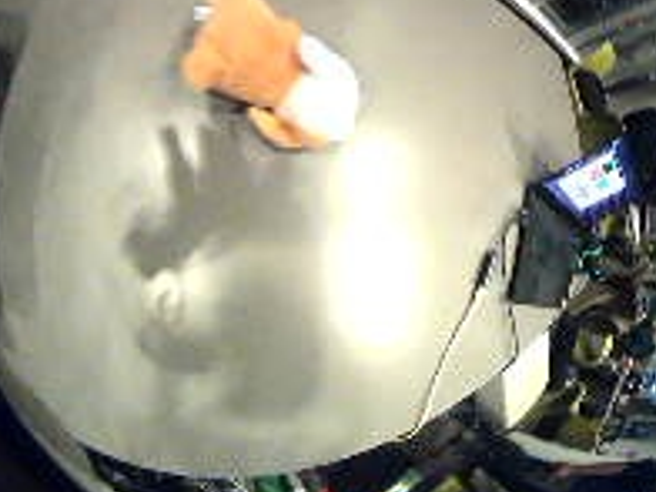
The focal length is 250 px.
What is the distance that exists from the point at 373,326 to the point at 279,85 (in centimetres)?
29.3

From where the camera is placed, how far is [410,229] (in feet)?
1.09

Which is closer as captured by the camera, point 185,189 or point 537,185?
point 185,189

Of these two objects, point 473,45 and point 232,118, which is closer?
point 232,118

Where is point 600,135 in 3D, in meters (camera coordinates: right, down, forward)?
(1.167, -0.359, 0.600)

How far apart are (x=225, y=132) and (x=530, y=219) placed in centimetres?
55.9

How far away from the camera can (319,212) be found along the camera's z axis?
0.28m

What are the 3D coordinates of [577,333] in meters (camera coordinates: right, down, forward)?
(2.245, 1.126, 1.753)

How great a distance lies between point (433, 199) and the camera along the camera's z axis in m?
0.34

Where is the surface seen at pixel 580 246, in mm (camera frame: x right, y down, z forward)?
(774, 81, 566)

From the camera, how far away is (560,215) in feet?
1.59

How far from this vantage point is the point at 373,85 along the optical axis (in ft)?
0.92

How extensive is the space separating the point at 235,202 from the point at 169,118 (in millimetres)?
108

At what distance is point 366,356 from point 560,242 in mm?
576

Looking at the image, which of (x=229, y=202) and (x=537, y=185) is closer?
(x=229, y=202)

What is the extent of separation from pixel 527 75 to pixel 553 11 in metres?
2.80

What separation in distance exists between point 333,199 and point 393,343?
0.21 m

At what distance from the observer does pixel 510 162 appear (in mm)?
406

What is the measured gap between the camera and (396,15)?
10.67 inches

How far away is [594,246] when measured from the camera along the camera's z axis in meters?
0.54

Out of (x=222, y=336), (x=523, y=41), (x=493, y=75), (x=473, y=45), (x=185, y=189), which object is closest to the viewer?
(x=185, y=189)

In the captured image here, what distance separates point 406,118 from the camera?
306 mm

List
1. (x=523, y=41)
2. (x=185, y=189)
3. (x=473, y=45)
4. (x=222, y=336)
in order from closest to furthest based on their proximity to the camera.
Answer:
(x=185, y=189)
(x=222, y=336)
(x=473, y=45)
(x=523, y=41)
